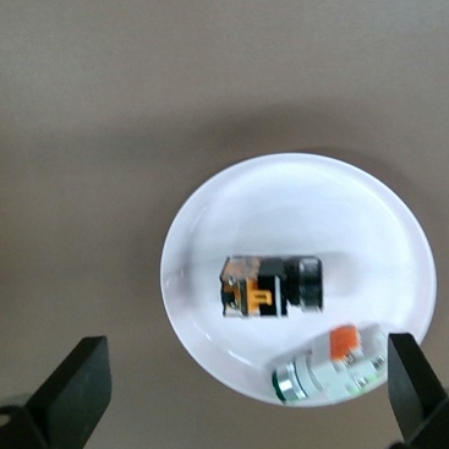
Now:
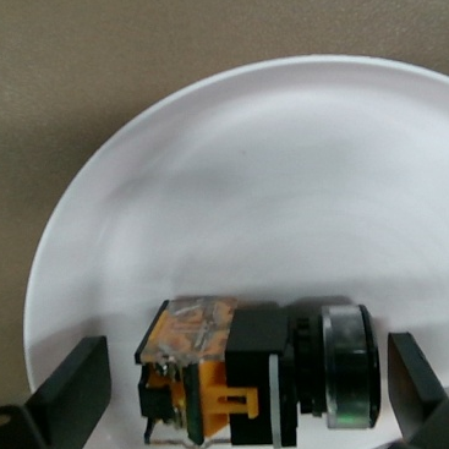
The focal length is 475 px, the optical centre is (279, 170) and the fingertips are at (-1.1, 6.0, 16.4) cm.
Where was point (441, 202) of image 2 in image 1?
[353, 214]
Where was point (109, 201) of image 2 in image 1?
[199, 209]
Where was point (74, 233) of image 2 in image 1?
[183, 223]
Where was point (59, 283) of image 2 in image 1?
[176, 247]
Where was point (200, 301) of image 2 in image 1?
[244, 257]
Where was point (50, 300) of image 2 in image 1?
[172, 254]
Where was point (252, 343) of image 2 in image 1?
[268, 272]
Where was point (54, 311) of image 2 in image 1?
[174, 260]
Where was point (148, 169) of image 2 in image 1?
[218, 195]
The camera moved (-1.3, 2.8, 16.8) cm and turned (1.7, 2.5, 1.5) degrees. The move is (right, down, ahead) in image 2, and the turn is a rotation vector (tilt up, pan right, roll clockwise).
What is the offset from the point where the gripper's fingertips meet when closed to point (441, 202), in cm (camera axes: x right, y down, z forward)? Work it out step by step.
Match in image 1: (353, 214)
Lens distortion: small
With the camera's turn undone = (353, 214) rotated by (-1.7, -2.5, -1.5) degrees = (333, 226)
Shift in x = 333 - 441 = -108 px
Pixels from centre = 333 - 279 = 54 px
Depth = (focal length * move right - pixels from centre * move ahead) / shift = (475 * (-1.3) - 54 * 16.8) / (-108) = (-617.5 - 907.2) / (-108) = -1524.7 / (-108) = 14.1 cm
Right of the camera = (x - centre x) * depth / focal length = (441 - 279) * 14.1 / 475 = 4.8 cm
Down from the camera = (y - centre y) * depth / focal length = (202 - 170) * 14.1 / 475 = 0.9 cm
Offset = (right, down, depth) - fingertips = (4.8, 0.9, 14.1) - (-1.1, 6.0, 16.4) = (5.9, -5.1, -2.3) cm
If I closed now, would that point be between the fingertips? no
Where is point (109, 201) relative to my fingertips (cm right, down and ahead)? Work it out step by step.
Match in image 1: (199, 209)
Lens distortion: small
With the camera's turn undone = (199, 209) rotated by (-1.7, -2.5, -1.5) degrees = (178, 226)
Shift in x = 178 - 109 = 69 px
Pixels from centre = 178 - 279 = -101 px
Depth = (focal length * move right - pixels from centre * move ahead) / shift = (475 * (-1.3) - (-101) * 16.8) / 69 = (-617.5 - (-1696.8)) / 69 = 1079.3 / 69 = 15.6 cm
Right of the camera = (x - centre x) * depth / focal length = (109 - 279) * 15.6 / 475 = -5.6 cm
Down from the camera = (y - centre y) * depth / focal length = (201 - 170) * 15.6 / 475 = 1.0 cm
Offset = (right, down, depth) - fingertips = (-5.6, 1.0, 15.6) - (-1.1, 6.0, 16.4) = (-4.5, -5.0, -0.8) cm
If I closed now, would that point be between the fingertips? no
